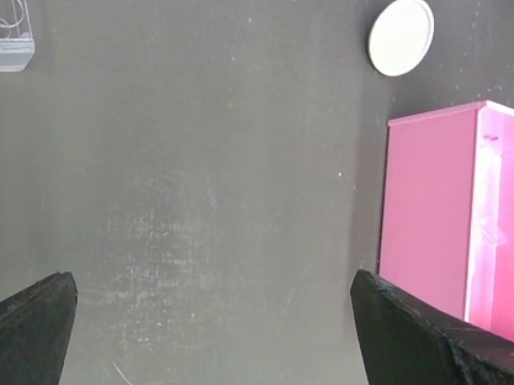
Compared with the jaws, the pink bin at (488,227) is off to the right.
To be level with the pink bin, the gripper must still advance 18cm.
